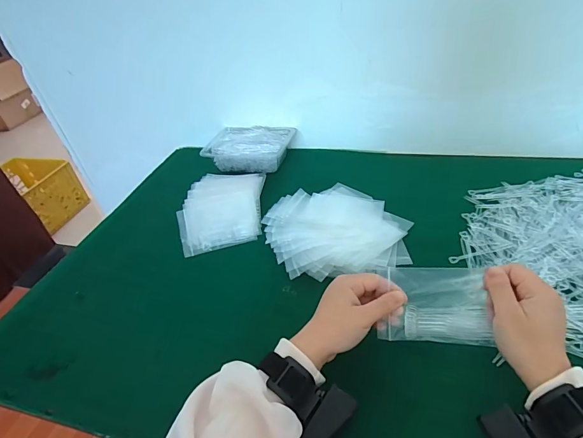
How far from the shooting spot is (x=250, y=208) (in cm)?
61.2

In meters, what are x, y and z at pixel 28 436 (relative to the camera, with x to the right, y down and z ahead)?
(-0.854, 0.706, 1.189)

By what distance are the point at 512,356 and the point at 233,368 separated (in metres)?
0.26

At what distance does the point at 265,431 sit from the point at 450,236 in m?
0.38

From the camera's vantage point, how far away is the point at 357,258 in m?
0.50

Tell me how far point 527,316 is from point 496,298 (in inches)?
1.22

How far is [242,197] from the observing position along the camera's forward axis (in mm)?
625

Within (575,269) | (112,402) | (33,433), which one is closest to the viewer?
(575,269)

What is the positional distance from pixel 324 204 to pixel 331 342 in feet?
0.96

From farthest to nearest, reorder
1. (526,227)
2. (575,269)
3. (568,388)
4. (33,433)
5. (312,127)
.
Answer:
(33,433) → (312,127) → (526,227) → (575,269) → (568,388)

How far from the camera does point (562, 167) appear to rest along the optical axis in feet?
2.07

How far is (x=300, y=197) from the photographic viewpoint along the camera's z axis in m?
0.64

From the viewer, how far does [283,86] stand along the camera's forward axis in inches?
32.78

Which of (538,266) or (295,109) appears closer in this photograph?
(538,266)

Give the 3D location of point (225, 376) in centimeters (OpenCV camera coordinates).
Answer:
(-6.4, 15.3, 35.5)

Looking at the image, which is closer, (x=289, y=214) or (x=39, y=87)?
(x=289, y=214)

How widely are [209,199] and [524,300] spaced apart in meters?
0.48

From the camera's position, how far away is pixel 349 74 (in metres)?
0.78

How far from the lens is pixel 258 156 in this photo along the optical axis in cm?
72.7

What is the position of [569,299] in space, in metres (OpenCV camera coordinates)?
(0.328, 0.095, 0.432)

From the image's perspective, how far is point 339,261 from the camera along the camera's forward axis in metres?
0.50

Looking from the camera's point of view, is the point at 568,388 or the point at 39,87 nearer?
the point at 568,388

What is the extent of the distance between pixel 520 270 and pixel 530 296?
0.03m
